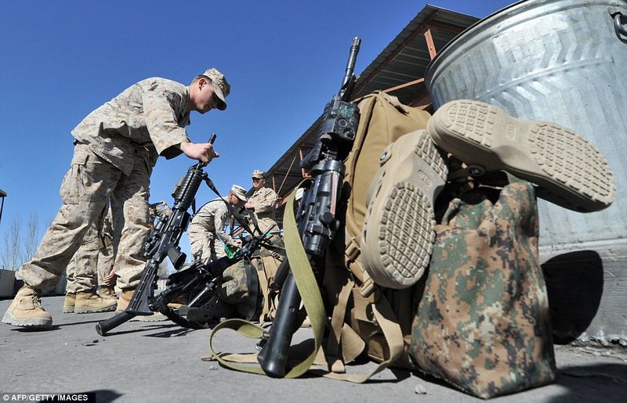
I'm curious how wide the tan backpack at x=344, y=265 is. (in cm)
32.4 cm

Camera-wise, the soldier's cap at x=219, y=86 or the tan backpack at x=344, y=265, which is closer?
the tan backpack

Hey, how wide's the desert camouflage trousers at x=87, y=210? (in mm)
461 mm

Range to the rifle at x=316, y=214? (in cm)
98.9 cm

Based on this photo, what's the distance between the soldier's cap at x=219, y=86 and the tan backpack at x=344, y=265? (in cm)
128.8 cm

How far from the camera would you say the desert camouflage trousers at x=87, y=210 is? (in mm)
1695 mm

